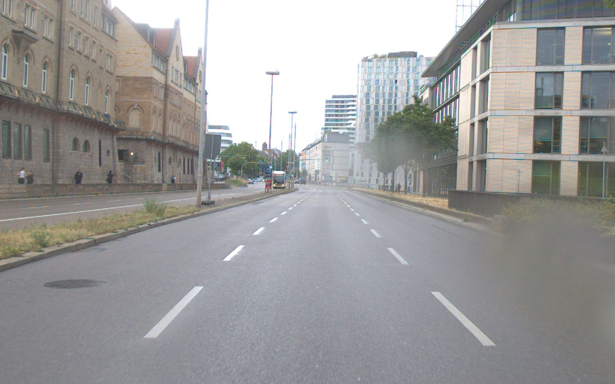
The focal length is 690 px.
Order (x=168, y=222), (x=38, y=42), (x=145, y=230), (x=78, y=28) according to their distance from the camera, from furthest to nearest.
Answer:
(x=78, y=28) > (x=38, y=42) > (x=168, y=222) > (x=145, y=230)

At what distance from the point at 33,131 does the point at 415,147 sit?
3359cm

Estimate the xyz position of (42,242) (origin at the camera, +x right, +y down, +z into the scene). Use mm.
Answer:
(-5018, 912, 13276)

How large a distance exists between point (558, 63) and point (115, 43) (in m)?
41.9

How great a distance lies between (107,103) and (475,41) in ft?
120

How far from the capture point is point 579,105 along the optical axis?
5836cm

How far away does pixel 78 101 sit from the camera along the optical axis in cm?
5750

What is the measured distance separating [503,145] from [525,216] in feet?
147

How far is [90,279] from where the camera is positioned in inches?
400

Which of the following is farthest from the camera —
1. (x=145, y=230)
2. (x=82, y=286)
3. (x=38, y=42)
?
(x=38, y=42)

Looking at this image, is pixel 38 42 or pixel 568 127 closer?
pixel 38 42

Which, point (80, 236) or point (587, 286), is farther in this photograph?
point (80, 236)

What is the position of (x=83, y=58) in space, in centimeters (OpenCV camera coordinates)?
(-1873, -1069, 5812)

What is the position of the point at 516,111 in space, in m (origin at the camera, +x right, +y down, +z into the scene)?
(18.34, -6.72, 60.33)

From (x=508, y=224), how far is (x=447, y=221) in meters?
6.80

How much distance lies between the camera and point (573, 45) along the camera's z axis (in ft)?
192

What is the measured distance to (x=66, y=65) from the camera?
179 ft

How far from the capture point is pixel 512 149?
60414 millimetres

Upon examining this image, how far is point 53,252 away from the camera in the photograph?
41.9 ft

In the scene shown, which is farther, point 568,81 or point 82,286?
point 568,81

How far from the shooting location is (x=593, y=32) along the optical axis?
58351 mm

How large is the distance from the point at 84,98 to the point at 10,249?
49.9 metres

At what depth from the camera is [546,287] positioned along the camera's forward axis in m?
9.93
